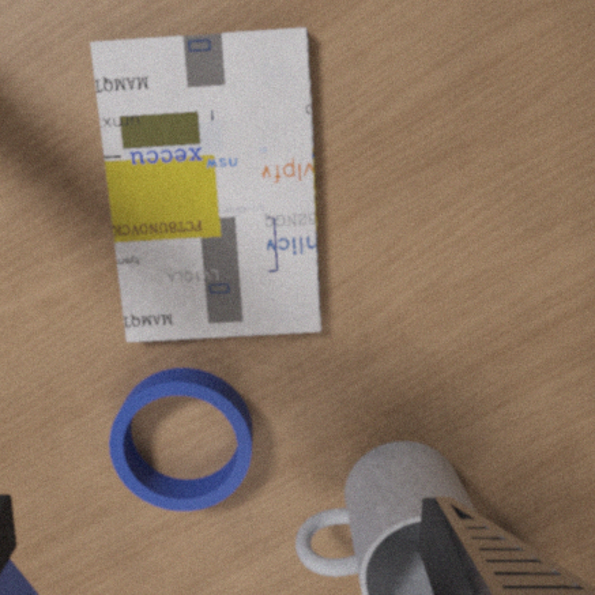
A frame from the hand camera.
> Determine the vertical component, in the gripper camera image, of the book at 211,183's offset from the gripper's pointing line. Use millimeters. Just the number. Count down as positive.
-33
> Which is closest to the pincers, the roll of tape at 159,482 or the mug at 381,509?
mug
> Measured only along the gripper's pointing direction, how far away from the fingertips is the book at 211,183? Use millimeters. Just the number.
274
> What left-right shift would put the TCP in line with the book at 211,183? Use millimeters. Just the number. Positive means right.
-26
